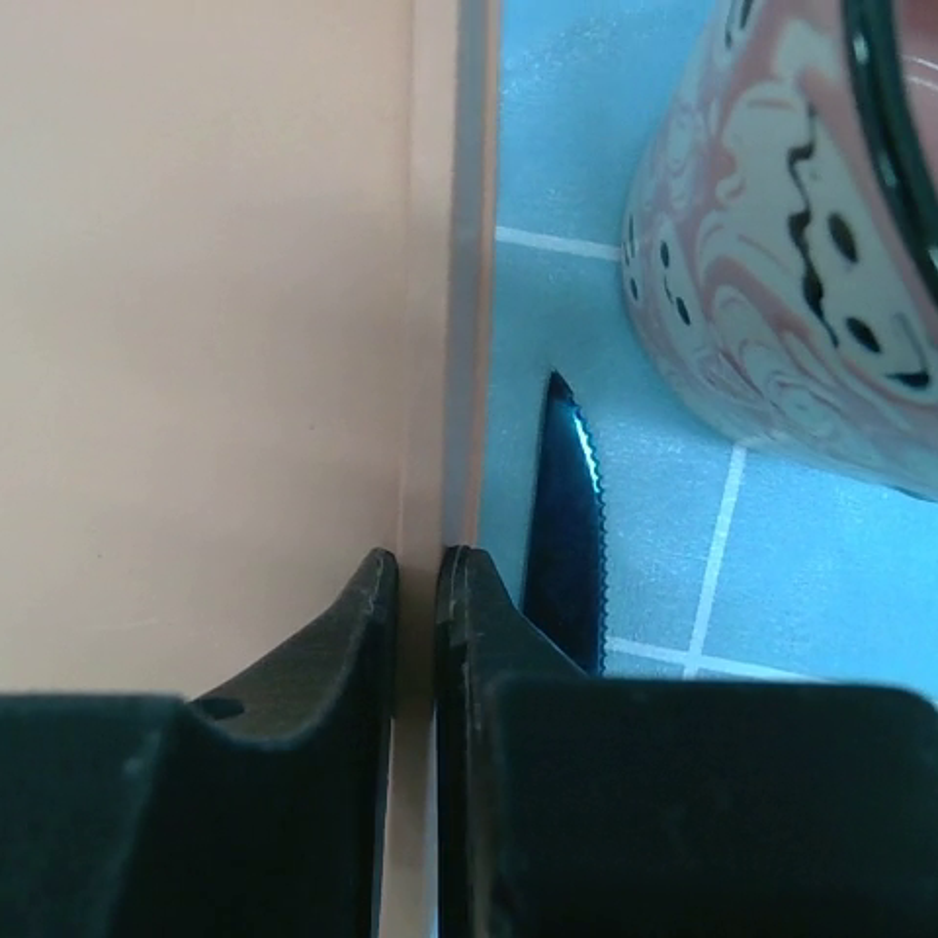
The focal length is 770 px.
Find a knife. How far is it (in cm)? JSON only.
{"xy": [563, 595], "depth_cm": 16.7}
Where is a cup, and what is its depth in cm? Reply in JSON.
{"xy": [858, 278], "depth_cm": 5.4}
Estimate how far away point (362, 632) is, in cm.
9.8
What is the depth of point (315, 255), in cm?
14.9
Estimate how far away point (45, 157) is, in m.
0.151
